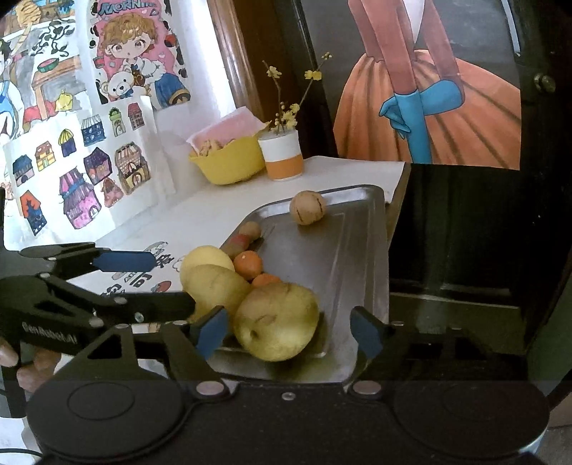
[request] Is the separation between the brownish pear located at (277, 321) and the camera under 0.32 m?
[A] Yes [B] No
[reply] A
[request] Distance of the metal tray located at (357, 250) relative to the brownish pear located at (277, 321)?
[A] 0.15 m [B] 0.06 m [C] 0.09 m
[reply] A
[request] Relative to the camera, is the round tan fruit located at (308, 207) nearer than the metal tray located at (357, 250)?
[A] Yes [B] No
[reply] B
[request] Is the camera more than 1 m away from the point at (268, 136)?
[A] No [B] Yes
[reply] A
